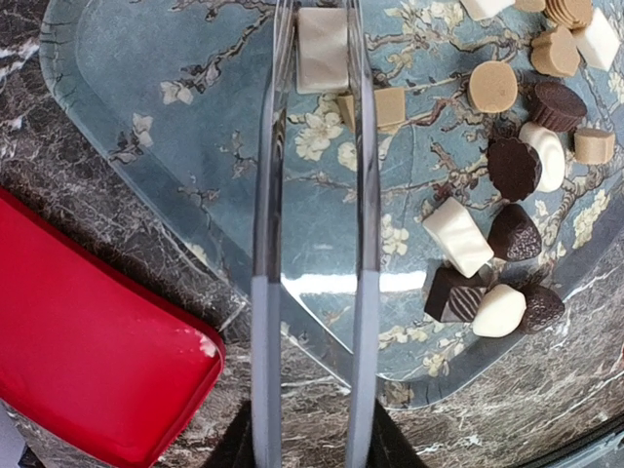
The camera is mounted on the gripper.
Looking at the red lid at (89,352) and the cream-white chocolate at (322,54), the camera sits closer to the cream-white chocolate.
In camera coordinates, the spot at (419,54) has a depth of 5.0 inches.
Relative to the camera, the blossom-patterned tray at (147,108) sits at a depth of 5.1 inches.
The spot at (421,444) has a depth from the camera of 2.5 inches.
